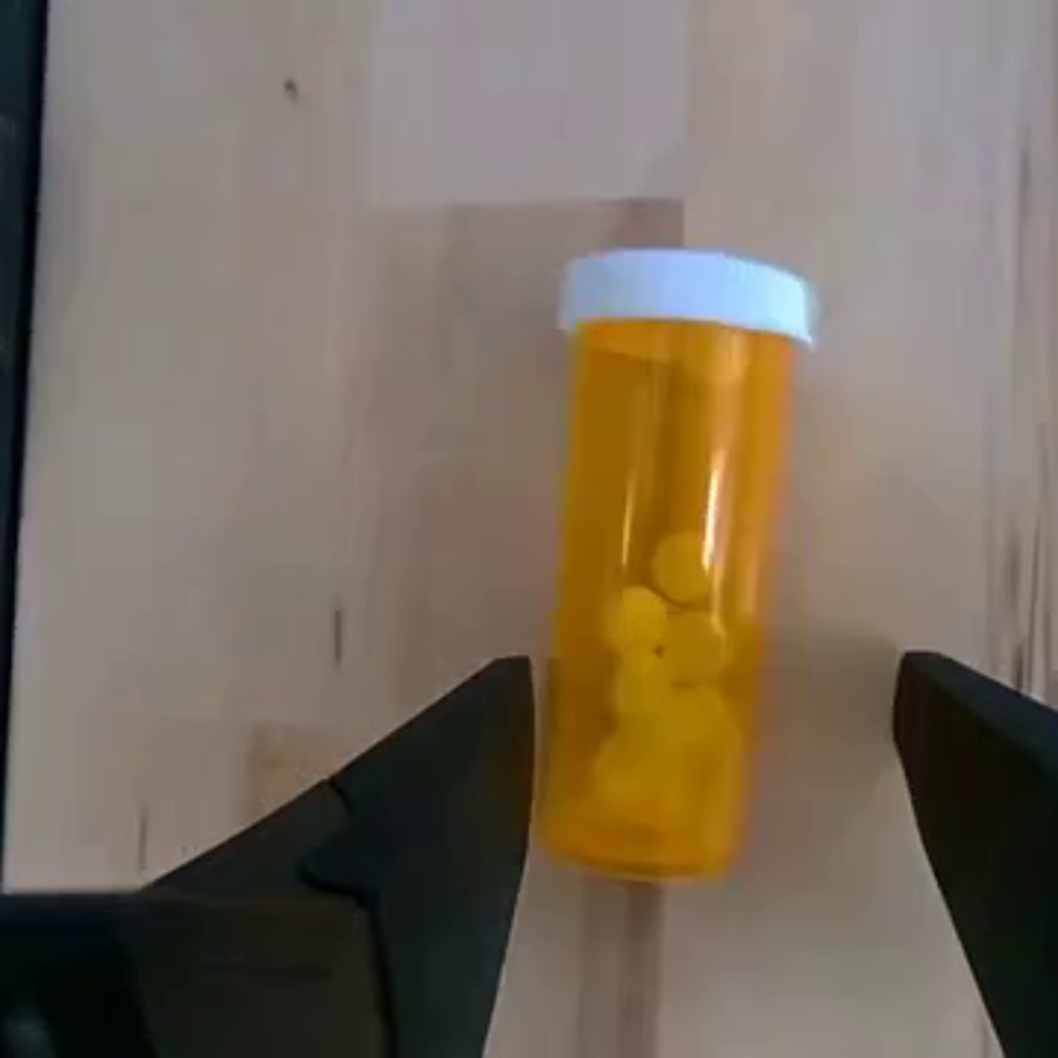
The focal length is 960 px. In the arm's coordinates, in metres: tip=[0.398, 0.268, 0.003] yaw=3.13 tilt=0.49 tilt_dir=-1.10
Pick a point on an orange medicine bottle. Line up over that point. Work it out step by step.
Orange medicine bottle: pixel (665, 559)
Where the gripper would land: (735, 691)
Gap right in the picture ≈ -0.005 m
Gap up in the picture ≈ 0.015 m
Picture right, in the arm's axes = (cos(yaw), sin(yaw)) = (cos(3.13), sin(3.13)) = (-1.000, 0.012)
Picture up, in the arm's axes = (-sin(yaw), cos(yaw)) = (-0.012, -1.000)
Move = gap right × picture right + gap up × picture up = -0.005 × (-1.000, 0.012) + 0.015 × (-0.012, -1.000) = (0.005, -0.015) m
Target = tip + move = (0.398, 0.268) + (0.005, -0.015) = (0.403, 0.253) m
Length of the move = √(0.005² + (-0.015)²) = 0.016 m
Lined up before the move (within 0.02 m)? 0.016 < 0.02, so yes
